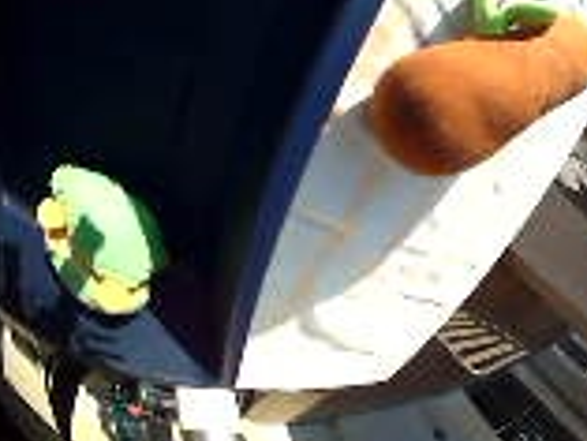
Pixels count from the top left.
As far as I can tell, the surface at (353, 95) is 0.180 metres from the camera.
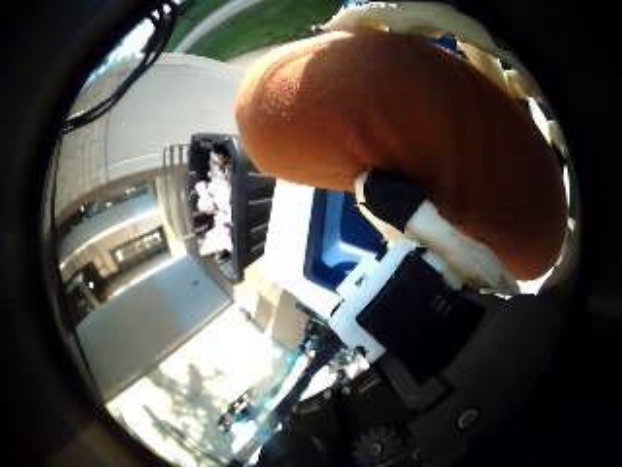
As far as I can tell, the surface at (335, 292) is 0.173 metres from the camera.
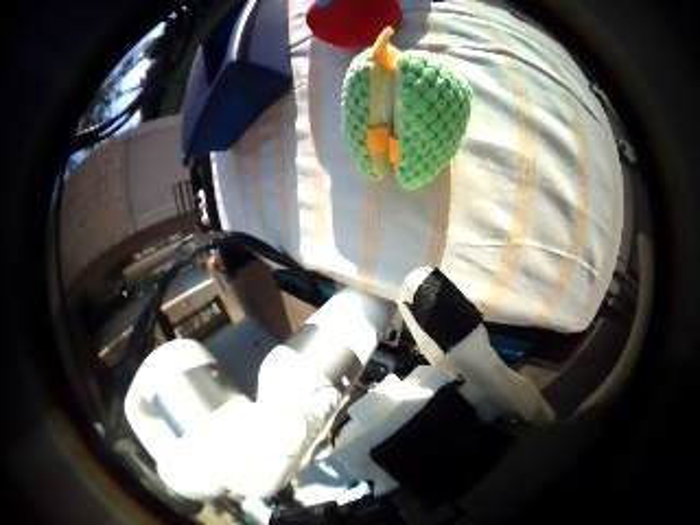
As far as I can tell, the surface at (237, 158) is 0.238 metres from the camera.
